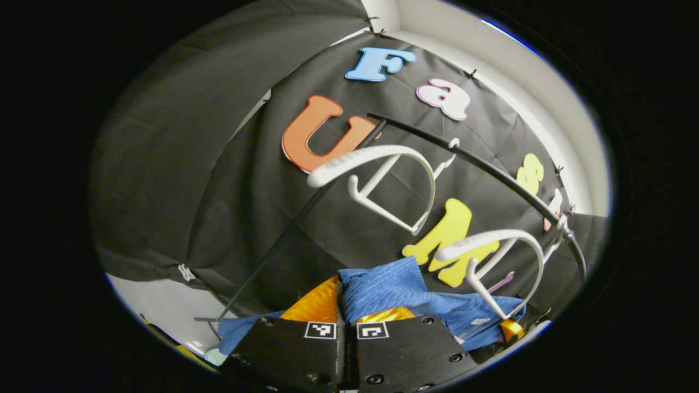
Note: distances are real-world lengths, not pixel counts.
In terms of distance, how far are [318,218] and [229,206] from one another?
434 mm

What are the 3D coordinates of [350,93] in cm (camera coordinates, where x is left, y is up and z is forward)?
(-1.0, 46.5, 56.4)

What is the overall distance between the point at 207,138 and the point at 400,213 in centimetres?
75.9

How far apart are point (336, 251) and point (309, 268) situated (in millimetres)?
144

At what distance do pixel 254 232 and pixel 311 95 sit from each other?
0.681 meters

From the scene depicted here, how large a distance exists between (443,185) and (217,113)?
2.758 ft

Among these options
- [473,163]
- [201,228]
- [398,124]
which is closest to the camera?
[473,163]

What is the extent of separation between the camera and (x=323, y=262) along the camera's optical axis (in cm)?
59.2

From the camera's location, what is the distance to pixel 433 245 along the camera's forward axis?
0.516 meters

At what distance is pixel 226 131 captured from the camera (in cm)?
50.0

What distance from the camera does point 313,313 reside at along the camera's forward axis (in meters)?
0.078

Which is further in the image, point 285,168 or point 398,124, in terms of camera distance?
point 285,168

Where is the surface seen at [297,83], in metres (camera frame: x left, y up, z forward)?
(0.206, 0.538, 0.543)

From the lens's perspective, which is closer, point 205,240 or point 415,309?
point 415,309

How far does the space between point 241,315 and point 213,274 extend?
34.6 centimetres

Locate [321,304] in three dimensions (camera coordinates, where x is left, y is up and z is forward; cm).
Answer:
(1.6, -7.4, 8.8)

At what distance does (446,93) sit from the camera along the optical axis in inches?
20.10

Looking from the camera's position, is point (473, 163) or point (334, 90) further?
point (334, 90)

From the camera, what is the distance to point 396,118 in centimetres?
55.0

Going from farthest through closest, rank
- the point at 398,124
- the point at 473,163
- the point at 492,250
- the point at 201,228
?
the point at 201,228
the point at 492,250
the point at 398,124
the point at 473,163

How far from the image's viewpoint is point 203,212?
61.5 cm

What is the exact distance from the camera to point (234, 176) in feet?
2.052

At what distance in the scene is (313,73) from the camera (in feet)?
1.767
